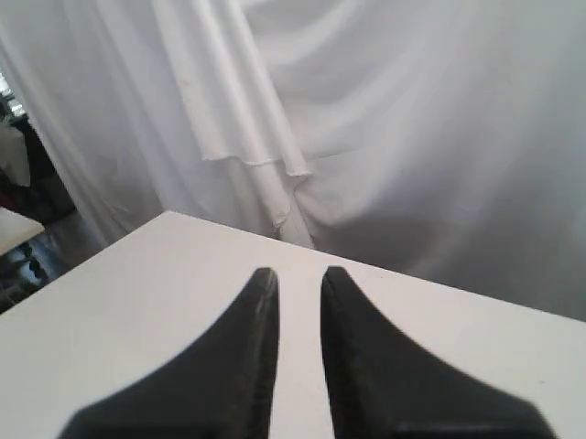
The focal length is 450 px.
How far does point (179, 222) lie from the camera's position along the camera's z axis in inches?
39.62

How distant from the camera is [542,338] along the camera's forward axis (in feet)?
1.454

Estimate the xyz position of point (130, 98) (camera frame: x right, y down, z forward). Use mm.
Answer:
(-484, -306, 1356)

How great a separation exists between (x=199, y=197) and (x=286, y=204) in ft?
1.338

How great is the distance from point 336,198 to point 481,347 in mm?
488

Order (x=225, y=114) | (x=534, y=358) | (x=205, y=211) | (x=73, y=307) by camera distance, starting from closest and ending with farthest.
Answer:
(x=534, y=358), (x=73, y=307), (x=225, y=114), (x=205, y=211)

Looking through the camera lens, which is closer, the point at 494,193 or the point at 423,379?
the point at 423,379

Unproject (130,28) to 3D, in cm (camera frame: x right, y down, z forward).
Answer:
(-42.2, -44.8, 118.5)

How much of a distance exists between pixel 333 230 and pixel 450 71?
0.421 meters

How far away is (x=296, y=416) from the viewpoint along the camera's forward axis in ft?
1.499

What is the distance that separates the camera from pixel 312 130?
883 mm

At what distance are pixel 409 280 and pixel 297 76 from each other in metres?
0.455

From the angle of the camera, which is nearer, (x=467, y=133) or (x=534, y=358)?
(x=534, y=358)

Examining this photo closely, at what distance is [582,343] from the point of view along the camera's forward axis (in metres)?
0.425

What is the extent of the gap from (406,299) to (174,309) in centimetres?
35.7

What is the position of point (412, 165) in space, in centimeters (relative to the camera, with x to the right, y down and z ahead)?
(19.8, -5.7, 74.6)

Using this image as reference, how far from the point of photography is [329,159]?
35.02 inches

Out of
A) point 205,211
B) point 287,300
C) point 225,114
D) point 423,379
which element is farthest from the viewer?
point 205,211

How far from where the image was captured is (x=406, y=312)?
535mm

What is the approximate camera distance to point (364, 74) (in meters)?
0.751

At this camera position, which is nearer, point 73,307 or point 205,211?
point 73,307

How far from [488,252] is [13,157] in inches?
127.34

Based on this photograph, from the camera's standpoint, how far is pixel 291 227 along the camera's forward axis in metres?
1.013
